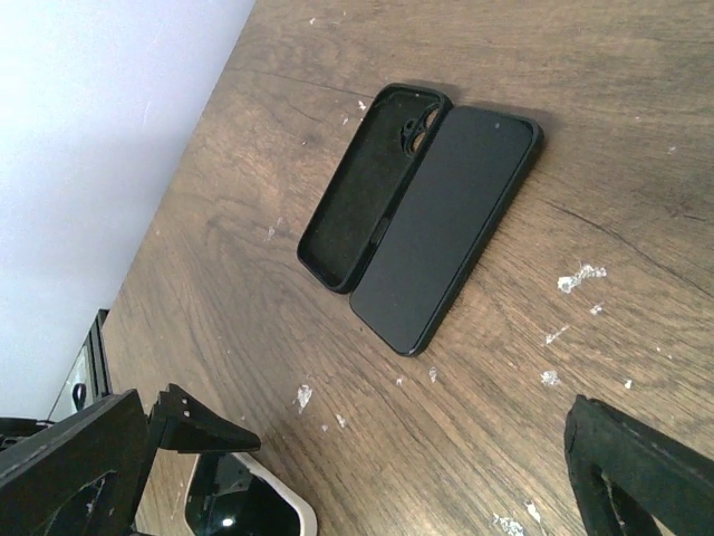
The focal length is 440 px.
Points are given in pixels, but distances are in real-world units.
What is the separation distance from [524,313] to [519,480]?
7.6 cm

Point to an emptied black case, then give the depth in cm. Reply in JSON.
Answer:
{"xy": [363, 195], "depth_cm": 31.9}

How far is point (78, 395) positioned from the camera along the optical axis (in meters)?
0.696

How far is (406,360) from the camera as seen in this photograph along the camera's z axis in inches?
10.02

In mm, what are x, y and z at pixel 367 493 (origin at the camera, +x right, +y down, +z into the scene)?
(7, 129, 248)

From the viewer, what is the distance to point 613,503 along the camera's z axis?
0.265ft

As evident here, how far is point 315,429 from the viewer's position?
0.292 m

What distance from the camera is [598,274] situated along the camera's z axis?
192mm

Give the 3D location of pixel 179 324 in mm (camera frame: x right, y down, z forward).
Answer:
(-203, 65, 500)

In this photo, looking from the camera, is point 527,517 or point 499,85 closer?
point 527,517

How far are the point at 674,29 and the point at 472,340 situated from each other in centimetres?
17.3

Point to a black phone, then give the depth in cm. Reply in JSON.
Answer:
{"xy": [446, 223], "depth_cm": 25.2}

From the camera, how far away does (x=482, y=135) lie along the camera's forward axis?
9.80 inches

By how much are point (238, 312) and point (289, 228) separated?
3.77 inches

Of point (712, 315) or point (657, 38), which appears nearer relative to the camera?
point (712, 315)

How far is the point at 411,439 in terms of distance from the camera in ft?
0.778

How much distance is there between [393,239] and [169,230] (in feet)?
1.439

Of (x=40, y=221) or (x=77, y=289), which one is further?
(x=77, y=289)

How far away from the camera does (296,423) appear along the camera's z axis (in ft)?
1.009
